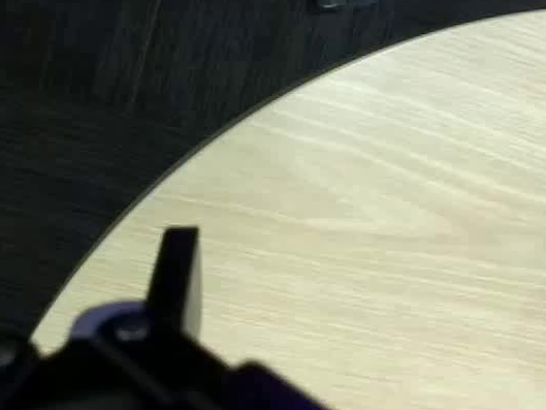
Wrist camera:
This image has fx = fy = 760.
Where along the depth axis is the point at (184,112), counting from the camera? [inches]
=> 48.9 in
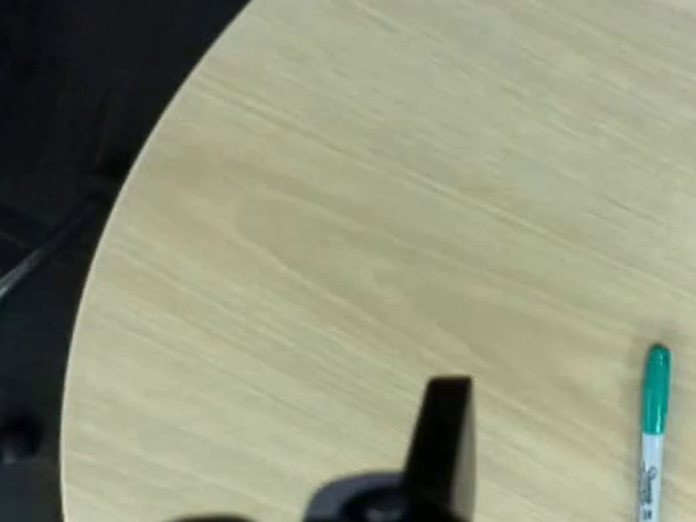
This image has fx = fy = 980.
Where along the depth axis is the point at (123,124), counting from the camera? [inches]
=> 55.0 in
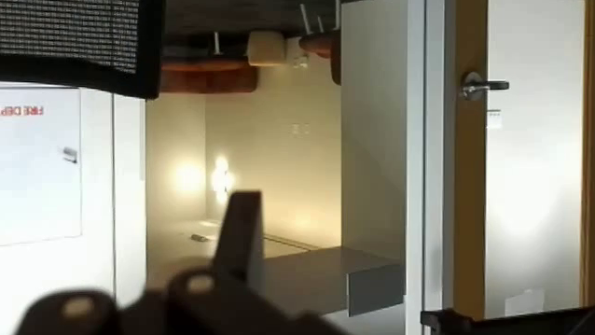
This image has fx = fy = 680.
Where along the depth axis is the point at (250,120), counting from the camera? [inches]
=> 251.7 in
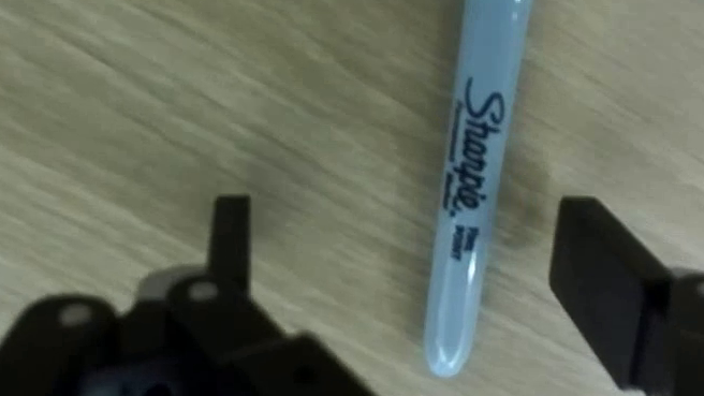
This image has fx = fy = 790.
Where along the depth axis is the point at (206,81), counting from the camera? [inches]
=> 6.2 in
